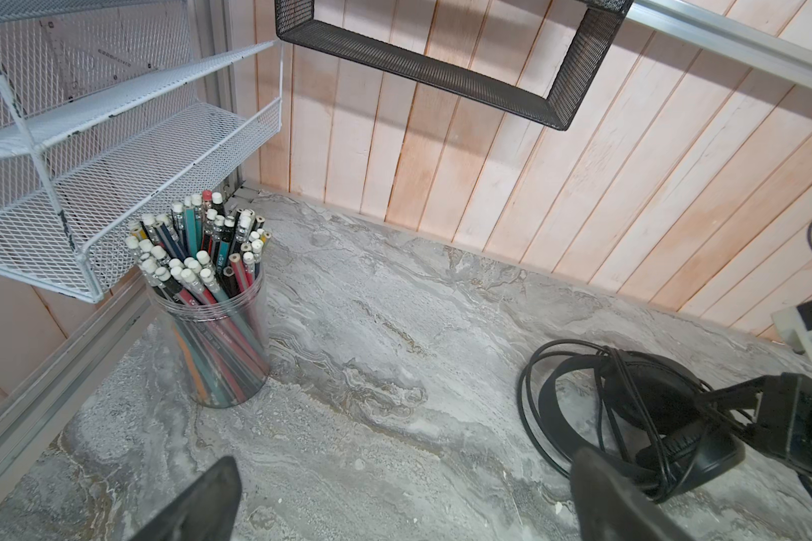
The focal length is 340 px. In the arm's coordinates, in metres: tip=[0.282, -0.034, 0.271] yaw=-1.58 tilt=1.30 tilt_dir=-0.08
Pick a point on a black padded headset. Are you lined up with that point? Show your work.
Black padded headset: pixel (657, 390)
Where the gripper would land if it went straight down: below the picture
Error right in the picture ≈ 0.356 m
Error up in the picture ≈ 0.172 m
Picture right, in the arm's axes = (cos(yaw), sin(yaw)) = (cos(-1.58), sin(-1.58)) = (-0.009, -1.000)
Picture up, in the arm's axes = (-sin(yaw), cos(yaw)) = (1.000, -0.009)
Move = error right × picture right + error up × picture up = 0.356 × (-0.009, -1.000) + 0.172 × (1.000, -0.009) = (0.169, -0.358) m
Goal = tip + move = (0.282, -0.034) + (0.169, -0.358) = (0.451, -0.392) m
Distance to move = √(0.169² + (-0.358)²) = 0.396 m
Lined up (within 0.02 m)? 0.396 ≥ 0.02, so no
